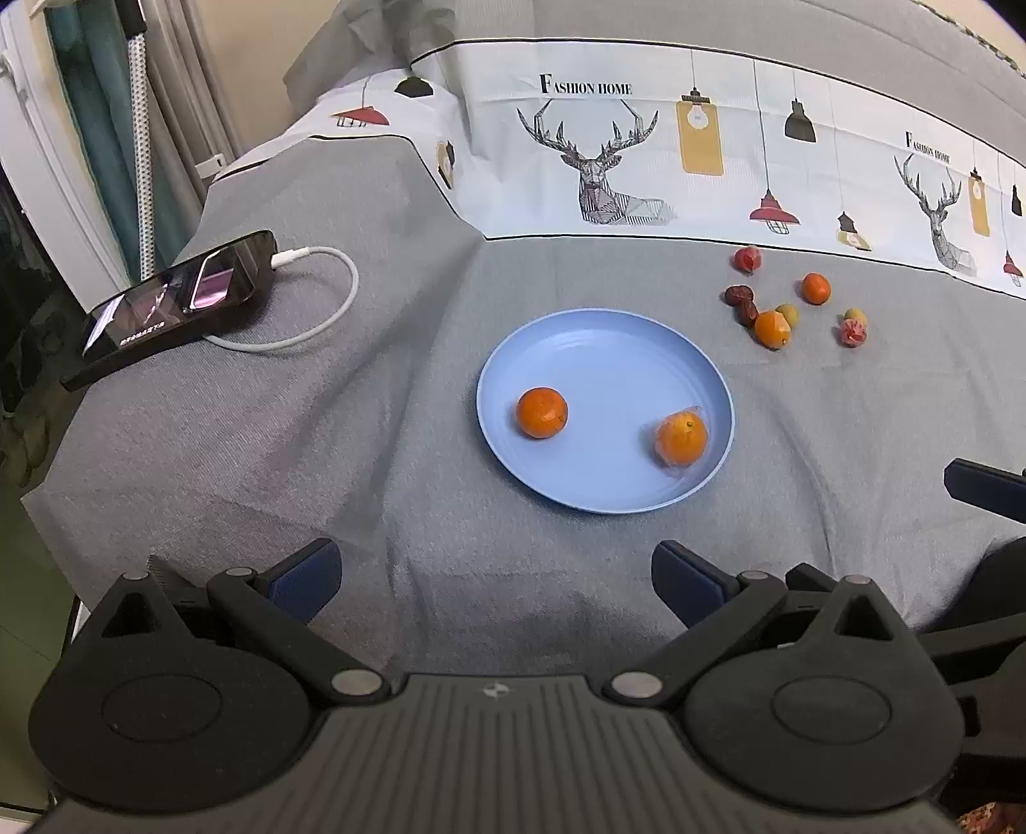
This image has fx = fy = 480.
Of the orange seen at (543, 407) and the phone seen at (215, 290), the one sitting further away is the orange.
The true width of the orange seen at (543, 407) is 1.5 inches.
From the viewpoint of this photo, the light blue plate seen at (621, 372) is 15.5 inches away.
